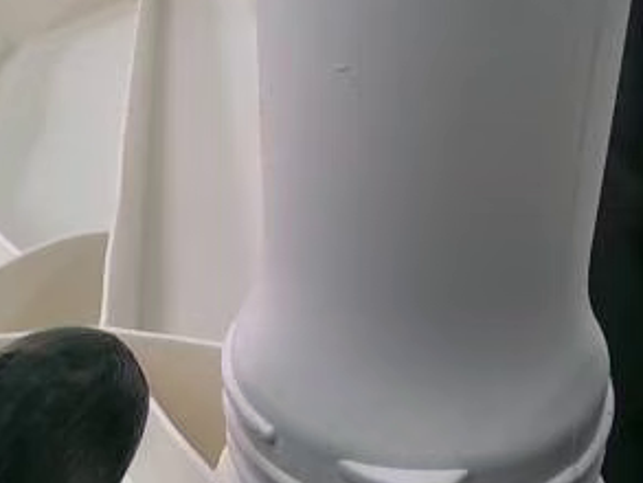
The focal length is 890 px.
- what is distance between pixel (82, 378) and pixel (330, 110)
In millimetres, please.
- approx. 34 millimetres
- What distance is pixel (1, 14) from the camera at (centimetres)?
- approx. 39.3 centimetres
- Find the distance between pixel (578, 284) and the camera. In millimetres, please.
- approx. 97 millimetres
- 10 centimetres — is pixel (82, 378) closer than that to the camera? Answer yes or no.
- yes
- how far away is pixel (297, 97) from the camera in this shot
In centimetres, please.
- approx. 8.4 centimetres
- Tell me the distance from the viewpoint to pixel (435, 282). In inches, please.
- approx. 3.4 inches
